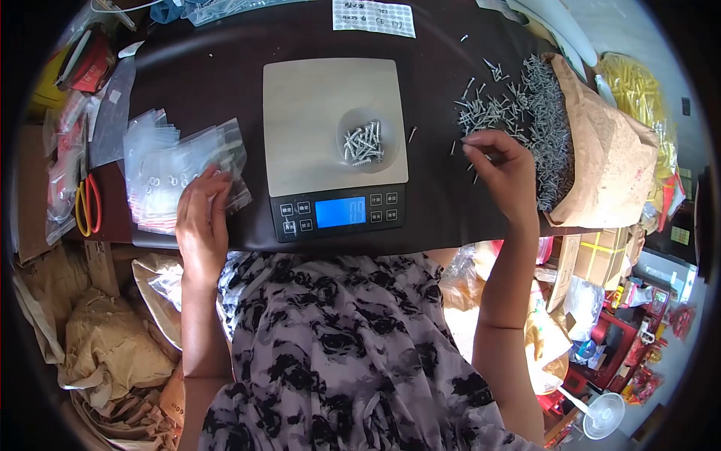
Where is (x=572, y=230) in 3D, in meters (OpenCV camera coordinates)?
(0.562, 0.017, 0.419)

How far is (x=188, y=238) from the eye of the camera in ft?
0.594

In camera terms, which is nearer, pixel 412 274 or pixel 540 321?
pixel 412 274

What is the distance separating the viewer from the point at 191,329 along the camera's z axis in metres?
0.211

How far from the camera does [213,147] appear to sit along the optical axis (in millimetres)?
236

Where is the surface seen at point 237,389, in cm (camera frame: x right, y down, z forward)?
(-13.3, 17.8, 17.5)

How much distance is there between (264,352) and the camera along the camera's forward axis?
0.219m

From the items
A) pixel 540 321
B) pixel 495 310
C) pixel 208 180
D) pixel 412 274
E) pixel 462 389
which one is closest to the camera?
pixel 462 389

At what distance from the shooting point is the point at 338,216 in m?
0.275

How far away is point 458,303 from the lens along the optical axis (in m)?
0.546

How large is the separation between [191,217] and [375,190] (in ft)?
0.678

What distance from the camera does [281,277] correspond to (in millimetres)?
348

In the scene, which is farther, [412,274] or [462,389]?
[412,274]

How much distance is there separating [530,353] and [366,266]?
2.108ft

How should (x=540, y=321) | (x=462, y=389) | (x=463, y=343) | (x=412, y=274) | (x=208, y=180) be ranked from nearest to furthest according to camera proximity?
(x=462, y=389) < (x=208, y=180) < (x=412, y=274) < (x=463, y=343) < (x=540, y=321)

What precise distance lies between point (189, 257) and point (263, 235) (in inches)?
4.00

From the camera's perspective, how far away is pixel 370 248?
0.309 metres

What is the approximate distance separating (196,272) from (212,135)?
16.8cm

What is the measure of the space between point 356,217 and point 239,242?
157mm

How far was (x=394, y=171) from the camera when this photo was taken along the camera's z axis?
0.262 m

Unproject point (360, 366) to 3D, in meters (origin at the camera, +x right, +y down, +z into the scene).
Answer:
(-0.001, 0.154, 0.215)

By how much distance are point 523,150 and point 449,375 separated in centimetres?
25.2
